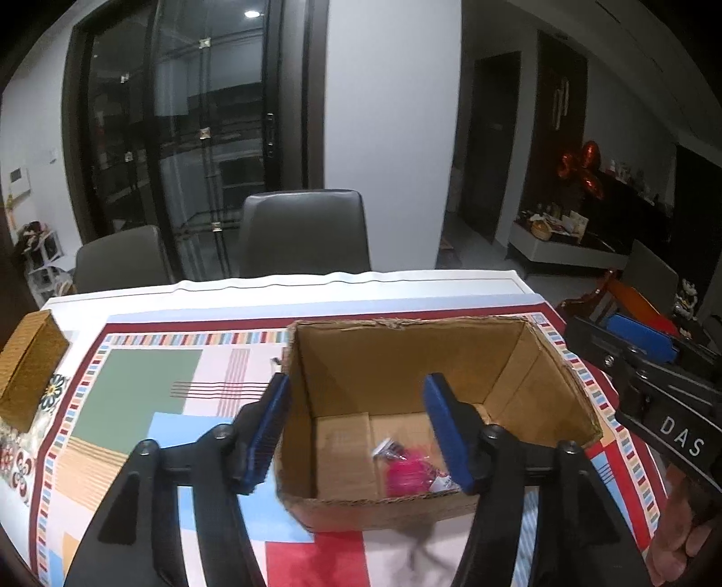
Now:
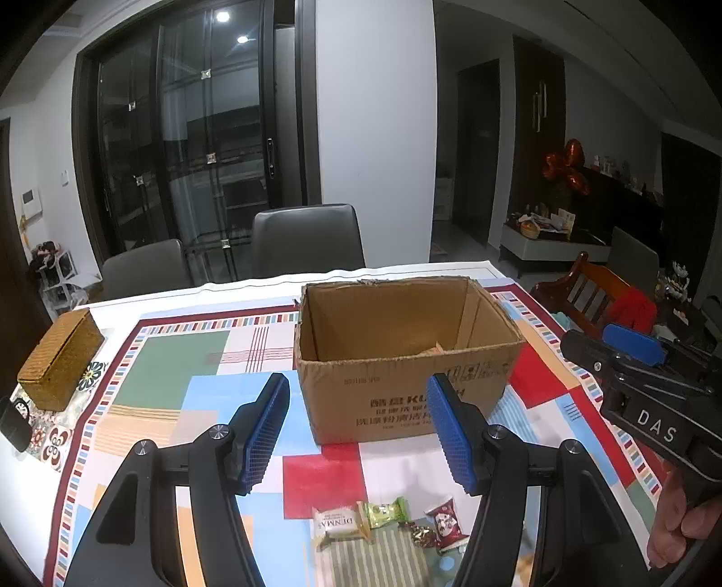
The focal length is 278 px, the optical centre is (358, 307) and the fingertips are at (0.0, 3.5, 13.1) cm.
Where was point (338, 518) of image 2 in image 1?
out of view
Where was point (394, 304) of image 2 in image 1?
[414, 348]
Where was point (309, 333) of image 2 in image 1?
[299, 385]
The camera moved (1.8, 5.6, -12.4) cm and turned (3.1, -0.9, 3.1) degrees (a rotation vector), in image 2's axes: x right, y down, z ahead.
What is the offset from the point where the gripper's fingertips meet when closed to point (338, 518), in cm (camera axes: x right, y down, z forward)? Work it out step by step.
Match in image 1: out of view, so can't triangulate
Depth ≈ 21.6 cm
Right of the camera ≈ -1.9 cm
Down from the camera ≈ 20.9 cm
From the fingertips = (right, down, depth) - fingertips = (-1.9, 20.9, 21.6) - (0.0, 3.5, 13.1) = (-1.9, 17.4, 8.5) cm
Between the fingers? no
